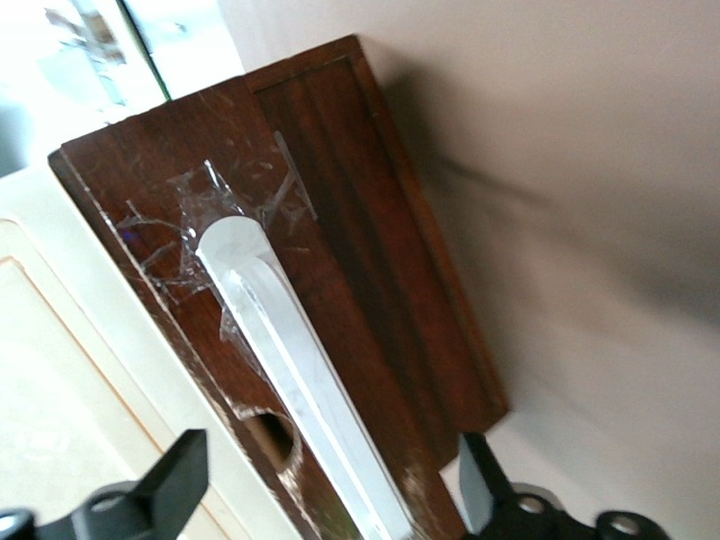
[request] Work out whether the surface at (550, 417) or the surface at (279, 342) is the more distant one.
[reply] The surface at (550, 417).
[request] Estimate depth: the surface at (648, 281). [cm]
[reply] About 21.6 centimeters.
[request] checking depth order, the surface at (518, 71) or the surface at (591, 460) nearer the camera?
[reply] The surface at (518, 71).
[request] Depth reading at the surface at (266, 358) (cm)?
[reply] About 25.5 centimeters.
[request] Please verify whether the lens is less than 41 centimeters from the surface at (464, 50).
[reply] Yes.
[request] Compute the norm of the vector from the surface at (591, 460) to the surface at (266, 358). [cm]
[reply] About 28.5 centimeters.
